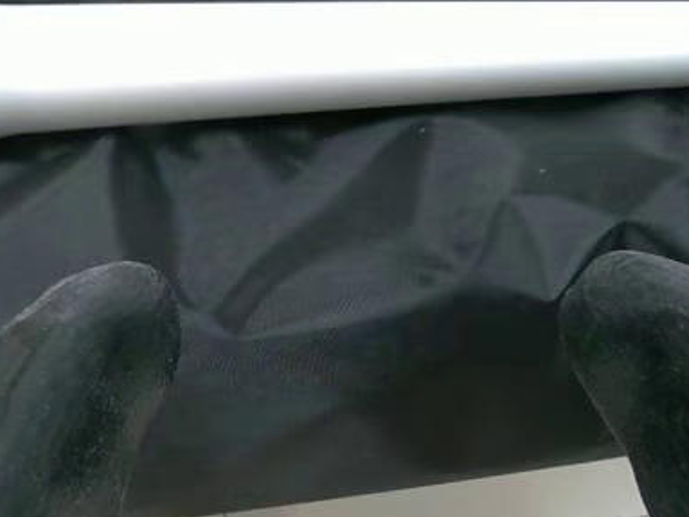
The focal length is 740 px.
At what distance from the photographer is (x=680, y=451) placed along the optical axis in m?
0.075

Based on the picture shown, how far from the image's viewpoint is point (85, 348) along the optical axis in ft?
0.239

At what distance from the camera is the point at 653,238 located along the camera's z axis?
20.8 centimetres

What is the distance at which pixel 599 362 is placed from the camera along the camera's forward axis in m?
0.095

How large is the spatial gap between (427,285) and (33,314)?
128mm

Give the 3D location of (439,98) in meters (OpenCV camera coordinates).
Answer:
(0.032, -0.053, 0.246)

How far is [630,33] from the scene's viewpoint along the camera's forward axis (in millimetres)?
259

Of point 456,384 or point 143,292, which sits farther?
point 456,384

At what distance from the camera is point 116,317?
8.1 cm

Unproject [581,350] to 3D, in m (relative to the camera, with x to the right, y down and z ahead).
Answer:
(0.032, 0.012, 0.100)

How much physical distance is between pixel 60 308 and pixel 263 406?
11.4 centimetres

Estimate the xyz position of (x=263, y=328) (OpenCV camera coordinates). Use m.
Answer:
(-0.020, 0.017, 0.182)

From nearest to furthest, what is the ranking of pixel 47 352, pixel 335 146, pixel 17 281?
pixel 47 352, pixel 17 281, pixel 335 146

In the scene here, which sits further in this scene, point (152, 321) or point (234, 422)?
point (234, 422)

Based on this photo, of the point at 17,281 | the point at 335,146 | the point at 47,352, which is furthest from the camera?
the point at 335,146

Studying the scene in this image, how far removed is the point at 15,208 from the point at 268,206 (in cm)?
7.0

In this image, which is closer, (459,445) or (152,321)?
(152,321)

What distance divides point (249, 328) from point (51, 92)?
0.091m

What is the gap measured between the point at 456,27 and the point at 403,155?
50 millimetres

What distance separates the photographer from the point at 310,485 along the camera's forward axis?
21.2cm

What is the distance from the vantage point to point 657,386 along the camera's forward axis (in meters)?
0.080

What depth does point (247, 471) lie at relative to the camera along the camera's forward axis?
197 millimetres

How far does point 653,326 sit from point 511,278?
0.377ft
